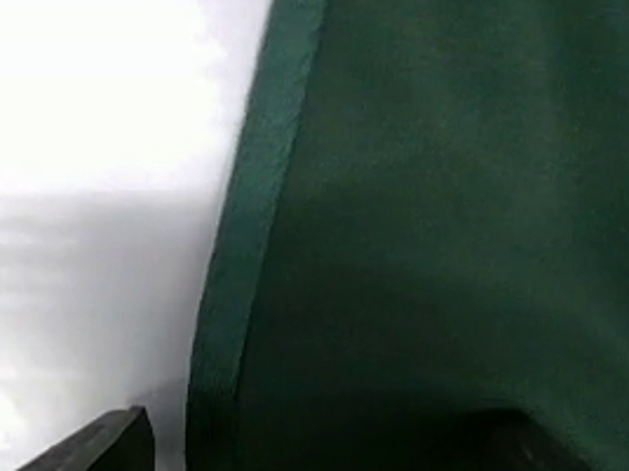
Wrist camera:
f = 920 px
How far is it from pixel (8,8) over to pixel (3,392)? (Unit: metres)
0.060 m

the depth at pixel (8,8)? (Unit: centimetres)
13.8 cm

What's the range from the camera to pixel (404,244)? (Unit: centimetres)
14.0 cm

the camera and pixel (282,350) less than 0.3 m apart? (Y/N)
Y

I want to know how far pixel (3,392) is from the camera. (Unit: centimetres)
15.0 cm

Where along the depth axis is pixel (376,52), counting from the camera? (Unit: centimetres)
13.8 cm

